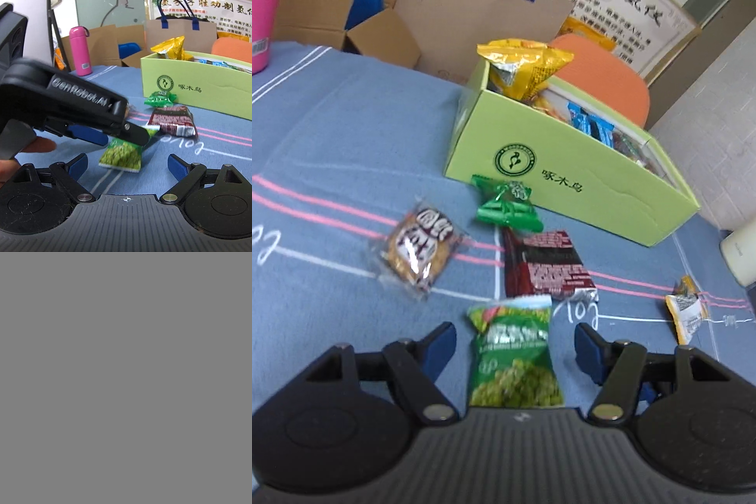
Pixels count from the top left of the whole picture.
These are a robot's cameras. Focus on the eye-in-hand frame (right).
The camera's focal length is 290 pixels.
Measure the straight-line distance from the blue bench cloth located at 322,163 to the green pea packet located at 514,365. Reply in plain English.
The actual distance between the blue bench cloth located at 322,163 and the green pea packet located at 514,365 is close to 206 millimetres.
Let me know the depth of the cookie packet located at 419,249. Reply in plain English.
From where the picture was taken, the cookie packet located at 419,249 is about 164 millimetres away.
the blue bench cloth located at 322,163 further from lens than the green pea packet located at 514,365
Write 1 for yes and 0 for no.
1
